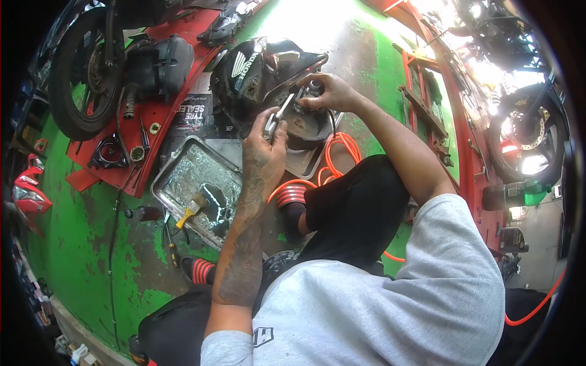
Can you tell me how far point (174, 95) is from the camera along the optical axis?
0.509 metres

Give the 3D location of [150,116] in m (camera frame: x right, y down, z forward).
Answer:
(-0.492, -0.238, 0.486)

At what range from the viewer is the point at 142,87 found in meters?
0.425

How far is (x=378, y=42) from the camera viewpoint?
111.7 centimetres

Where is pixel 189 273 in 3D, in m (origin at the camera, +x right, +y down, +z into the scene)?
(-0.388, 0.335, 0.578)

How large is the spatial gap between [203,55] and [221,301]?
2.783ft

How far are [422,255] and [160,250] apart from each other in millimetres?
813

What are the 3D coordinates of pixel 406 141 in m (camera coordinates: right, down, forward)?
(0.206, -0.077, 0.284)

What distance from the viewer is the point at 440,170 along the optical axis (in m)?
0.244

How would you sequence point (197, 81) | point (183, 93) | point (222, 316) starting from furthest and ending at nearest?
1. point (197, 81)
2. point (183, 93)
3. point (222, 316)

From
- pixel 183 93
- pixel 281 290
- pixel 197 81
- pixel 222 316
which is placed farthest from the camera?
pixel 197 81

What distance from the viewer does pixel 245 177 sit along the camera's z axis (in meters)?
0.293

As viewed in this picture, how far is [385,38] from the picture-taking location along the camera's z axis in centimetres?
117.6

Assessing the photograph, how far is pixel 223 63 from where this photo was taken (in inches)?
17.83

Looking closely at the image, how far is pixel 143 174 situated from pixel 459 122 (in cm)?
109.0

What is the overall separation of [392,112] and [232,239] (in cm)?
115.0

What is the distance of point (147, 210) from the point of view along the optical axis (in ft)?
1.727

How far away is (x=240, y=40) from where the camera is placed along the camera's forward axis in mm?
811

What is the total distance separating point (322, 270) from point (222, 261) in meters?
0.173

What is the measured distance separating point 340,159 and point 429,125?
0.798 metres

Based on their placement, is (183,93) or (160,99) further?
(183,93)

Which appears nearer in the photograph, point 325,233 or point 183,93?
point 325,233
